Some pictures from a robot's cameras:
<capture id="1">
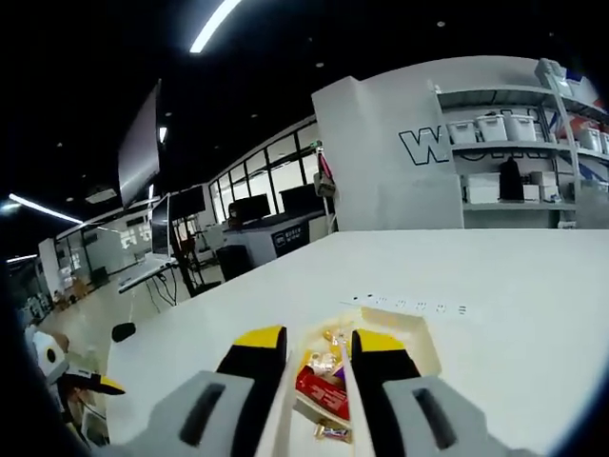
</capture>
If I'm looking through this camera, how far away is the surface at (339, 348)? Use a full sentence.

The z-distance from the camera to the surface at (339, 348) is 24.6 cm.

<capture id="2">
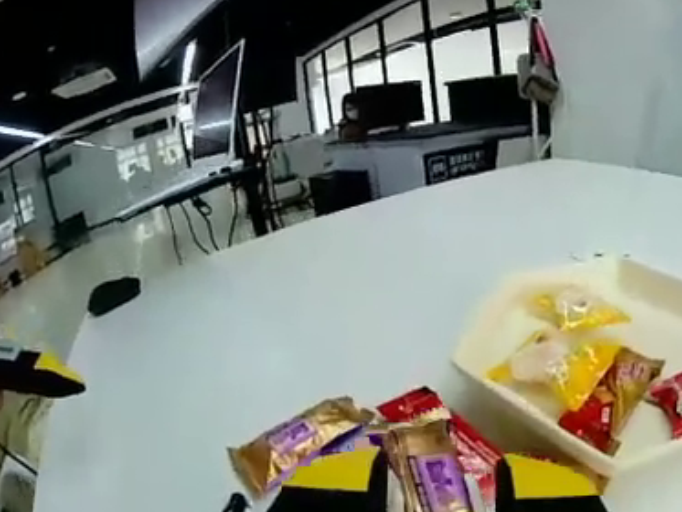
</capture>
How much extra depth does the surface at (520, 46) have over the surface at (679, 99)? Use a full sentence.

From the viewpoint, the surface at (520, 46) is farther than the surface at (679, 99) by approximately 130.9 cm.

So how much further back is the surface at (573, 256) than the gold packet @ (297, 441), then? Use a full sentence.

In this image, the surface at (573, 256) is behind the gold packet @ (297, 441) by roughly 15.9 cm.

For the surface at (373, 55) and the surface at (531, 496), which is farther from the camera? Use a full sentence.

Between the surface at (373, 55) and the surface at (531, 496), the object deeper in the scene is the surface at (373, 55).

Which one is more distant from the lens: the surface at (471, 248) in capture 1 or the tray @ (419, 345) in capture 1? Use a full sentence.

Of the surface at (471, 248) in capture 1 and the tray @ (419, 345) in capture 1, the camera is farther from the surface at (471, 248) in capture 1.

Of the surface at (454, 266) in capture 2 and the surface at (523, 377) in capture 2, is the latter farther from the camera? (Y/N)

N.

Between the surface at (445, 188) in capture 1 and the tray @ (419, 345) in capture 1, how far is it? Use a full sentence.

The distance from the tray @ (419, 345) in capture 1 to the surface at (445, 188) in capture 1 is 78.8 cm.

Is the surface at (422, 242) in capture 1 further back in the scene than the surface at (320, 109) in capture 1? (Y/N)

N.

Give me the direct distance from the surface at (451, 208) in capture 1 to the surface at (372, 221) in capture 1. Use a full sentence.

The estimated distance from the surface at (372, 221) in capture 1 to the surface at (451, 208) in capture 1 is 165.3 cm.

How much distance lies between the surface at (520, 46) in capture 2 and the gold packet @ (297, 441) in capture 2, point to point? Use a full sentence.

The surface at (520, 46) in capture 2 and the gold packet @ (297, 441) in capture 2 are 355.1 cm apart.

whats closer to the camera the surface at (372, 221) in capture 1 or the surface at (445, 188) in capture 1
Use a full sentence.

Comparing how far the surface at (372, 221) in capture 1 and the surface at (445, 188) in capture 1 are from the camera, the nearer is the surface at (445, 188) in capture 1.

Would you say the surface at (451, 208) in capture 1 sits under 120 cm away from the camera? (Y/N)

Y.

